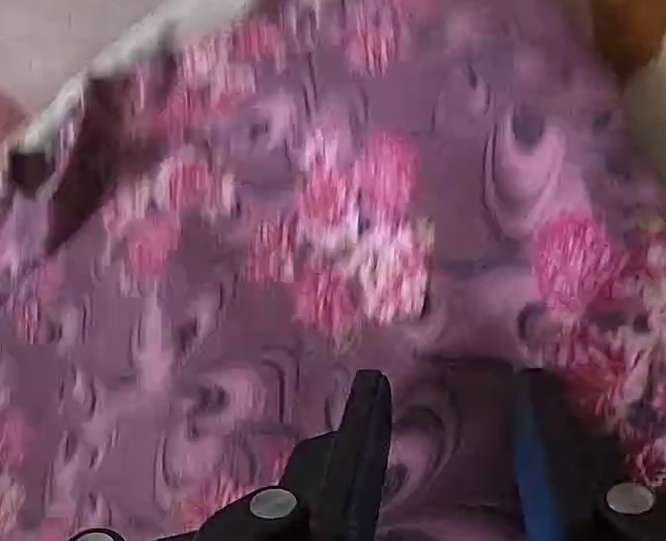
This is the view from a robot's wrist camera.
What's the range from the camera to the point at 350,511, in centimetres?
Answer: Somewhere near 8.2 centimetres.
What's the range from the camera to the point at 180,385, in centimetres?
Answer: Somewhere near 17.0 centimetres.
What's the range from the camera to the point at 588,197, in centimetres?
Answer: Somewhere near 11.7 centimetres.
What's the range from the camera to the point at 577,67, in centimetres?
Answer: Somewhere near 13.8 centimetres.
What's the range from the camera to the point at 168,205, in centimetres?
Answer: Somewhere near 21.3 centimetres.
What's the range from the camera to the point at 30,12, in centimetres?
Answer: Somewhere near 39.4 centimetres.
